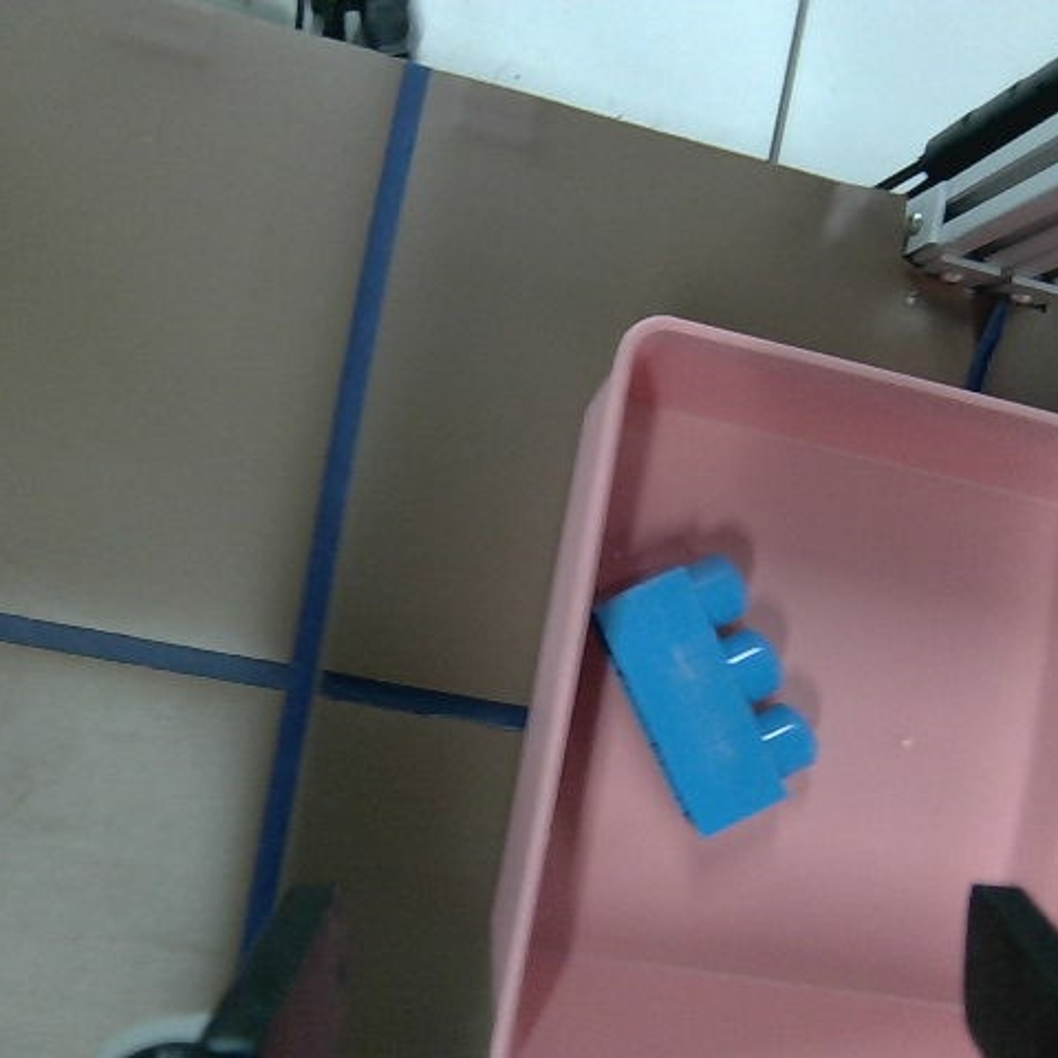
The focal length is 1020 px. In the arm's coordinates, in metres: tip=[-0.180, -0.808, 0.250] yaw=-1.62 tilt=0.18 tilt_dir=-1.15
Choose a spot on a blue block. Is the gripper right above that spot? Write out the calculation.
Blue block: at (695, 682)
Where the gripper would land: (544, 715)
Error right in the image ≈ 0.066 m
Error up in the image ≈ -0.004 m
Image right, in the arm's axes = (cos(yaw), sin(yaw)) = (cos(-1.62), sin(-1.62)) = (-0.049, -0.999)
Image up, in the arm's axes = (-sin(yaw), cos(yaw)) = (0.999, -0.049)
Move = error right * image right + error up * image up = 0.066 * (-0.049, -0.999) + (-0.004) * (0.999, -0.049) = (-0.007, -0.066) m
Target = tip + move = (-0.180, -0.808) + (-0.007, -0.066) = (-0.187, -0.874) m
Distance to move = sqrt((-0.007)^2 + (-0.066)^2) = 0.066 m
Lined up (within 0.02 m)? 0.066 >= 0.02, so no
